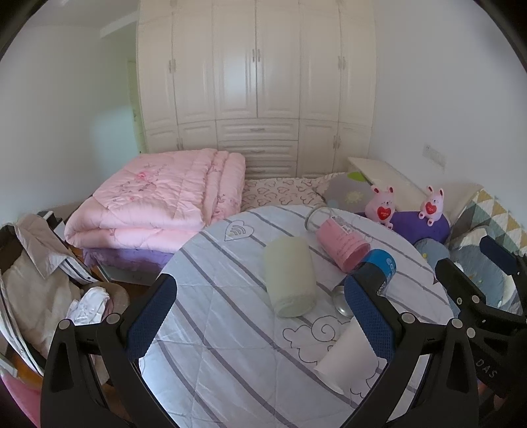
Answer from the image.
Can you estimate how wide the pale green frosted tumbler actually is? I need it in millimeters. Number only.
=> 70
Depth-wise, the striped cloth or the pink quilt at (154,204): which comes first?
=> striped cloth
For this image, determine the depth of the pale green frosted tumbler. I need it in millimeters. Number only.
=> 264
